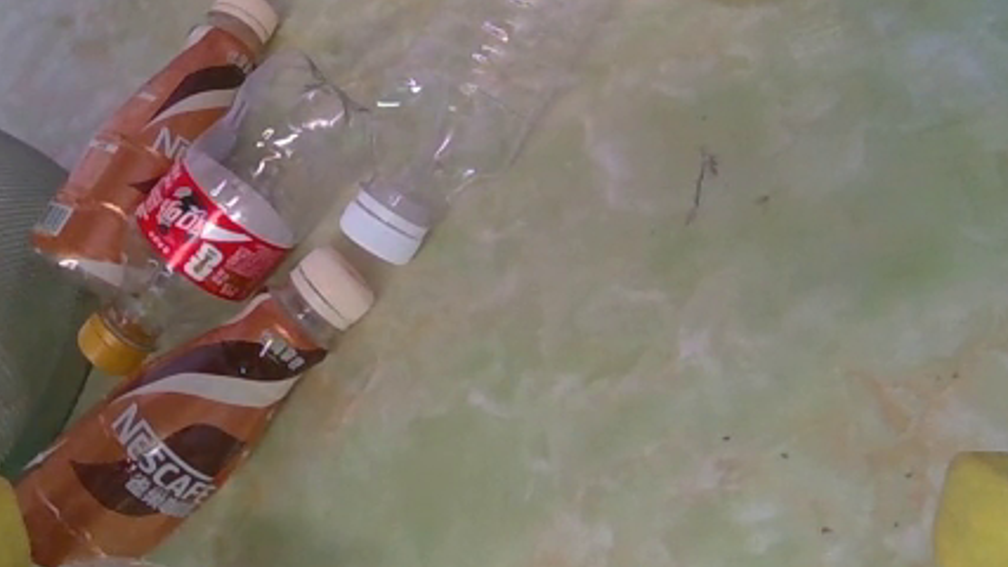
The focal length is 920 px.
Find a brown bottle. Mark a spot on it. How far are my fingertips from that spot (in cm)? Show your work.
Where the fingertips would meet: pixel (477, 510), depth: about 9.3 cm
Brown bottle: pixel (135, 466), depth: about 33.5 cm
Forward = object depth - fingertip depth = 33.5 - 9.3 = 24.2 cm
Right of the fingertips: about -12.0 cm
Down from the fingertips: about 7.9 cm
Total distance = sqrt(forward^2 + right^2 + down^2) = sqrt(24.2^2 + (-12.0)^2 + 7.9^2) = 28.1 cm
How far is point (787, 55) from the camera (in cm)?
32.3
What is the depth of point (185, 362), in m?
0.349
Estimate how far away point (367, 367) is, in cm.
36.3
